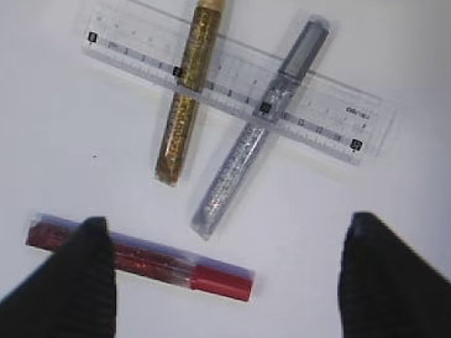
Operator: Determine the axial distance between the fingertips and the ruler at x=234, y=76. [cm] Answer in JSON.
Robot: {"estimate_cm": 20.6}
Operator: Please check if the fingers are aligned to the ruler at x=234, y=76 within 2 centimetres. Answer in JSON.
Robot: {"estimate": false}
